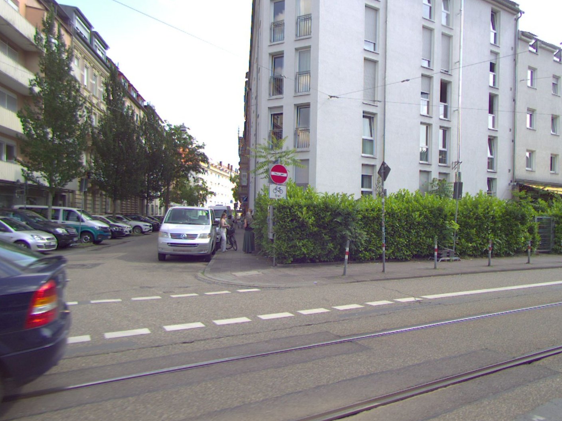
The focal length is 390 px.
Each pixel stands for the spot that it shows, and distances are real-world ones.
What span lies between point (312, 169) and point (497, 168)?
1487 centimetres

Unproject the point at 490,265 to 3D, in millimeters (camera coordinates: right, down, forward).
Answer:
(6854, 1731, 12608)

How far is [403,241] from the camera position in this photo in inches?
557

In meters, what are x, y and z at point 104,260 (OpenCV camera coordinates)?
(-1.40, 0.38, 3.18)

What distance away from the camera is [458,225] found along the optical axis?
15431 millimetres

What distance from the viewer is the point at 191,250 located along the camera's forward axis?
13.6 meters

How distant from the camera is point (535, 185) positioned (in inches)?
960

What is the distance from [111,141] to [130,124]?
324 centimetres

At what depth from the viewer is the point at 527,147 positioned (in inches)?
1104

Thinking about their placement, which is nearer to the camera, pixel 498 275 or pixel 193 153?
pixel 498 275

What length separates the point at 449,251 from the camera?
47.4 ft

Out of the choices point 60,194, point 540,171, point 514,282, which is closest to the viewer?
point 514,282

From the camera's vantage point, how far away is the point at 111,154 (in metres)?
29.7

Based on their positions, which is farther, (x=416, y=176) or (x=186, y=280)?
(x=416, y=176)

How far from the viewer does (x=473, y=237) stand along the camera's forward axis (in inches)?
629

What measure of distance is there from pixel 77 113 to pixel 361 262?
16921 mm

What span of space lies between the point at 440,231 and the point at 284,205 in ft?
22.4

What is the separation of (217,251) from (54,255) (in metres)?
13.0

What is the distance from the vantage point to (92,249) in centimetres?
321

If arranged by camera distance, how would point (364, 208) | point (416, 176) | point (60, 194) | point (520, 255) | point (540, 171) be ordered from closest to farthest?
point (364, 208) → point (520, 255) → point (416, 176) → point (540, 171) → point (60, 194)

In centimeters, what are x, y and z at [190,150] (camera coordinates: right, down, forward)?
(-1254, -803, 5544)

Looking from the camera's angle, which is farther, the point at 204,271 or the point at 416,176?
the point at 416,176

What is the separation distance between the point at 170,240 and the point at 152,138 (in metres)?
31.8
